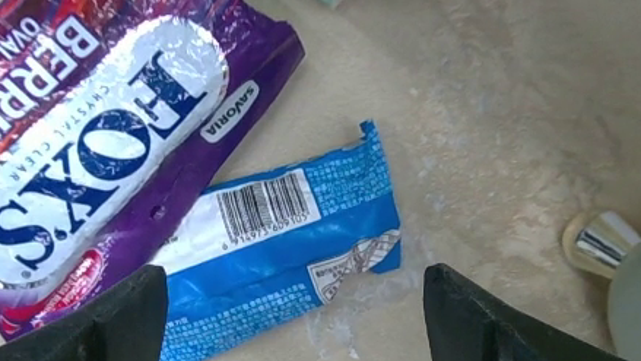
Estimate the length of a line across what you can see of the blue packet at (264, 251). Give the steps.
True size ~ 5.1 cm
Edges: (230, 181), (296, 316)
Apparent size = sqrt((296 - 230)**2 + (316 - 181)**2) = 150 px
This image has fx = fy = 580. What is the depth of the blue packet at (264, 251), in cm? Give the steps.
Distance from the camera = focal length * true size / apparent size = 580 * 5.1 / 150 = 19.7 cm
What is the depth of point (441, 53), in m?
0.208
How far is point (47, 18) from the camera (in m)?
0.157
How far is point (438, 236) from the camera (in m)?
0.218
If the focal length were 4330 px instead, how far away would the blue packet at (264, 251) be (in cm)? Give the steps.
Distance from the camera = focal length * true size / apparent size = 4330 * 5.1 / 150 = 147.2 cm
